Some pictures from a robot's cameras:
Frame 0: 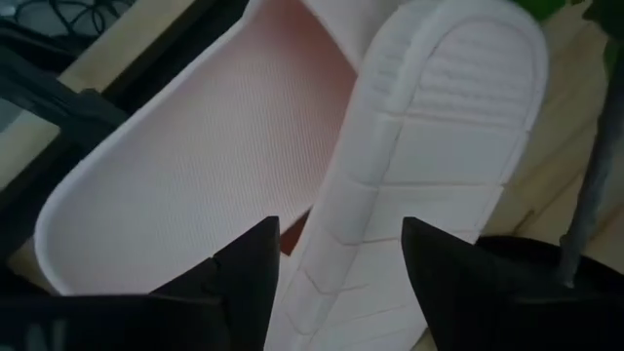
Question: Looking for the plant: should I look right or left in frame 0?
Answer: Right.

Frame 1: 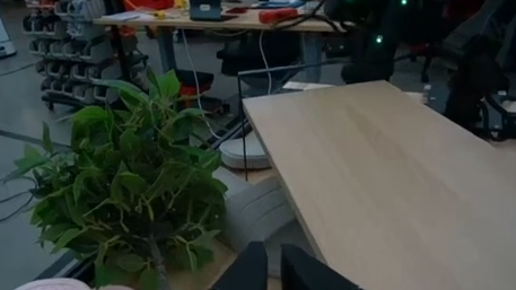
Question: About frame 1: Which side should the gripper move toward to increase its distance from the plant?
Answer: Right.

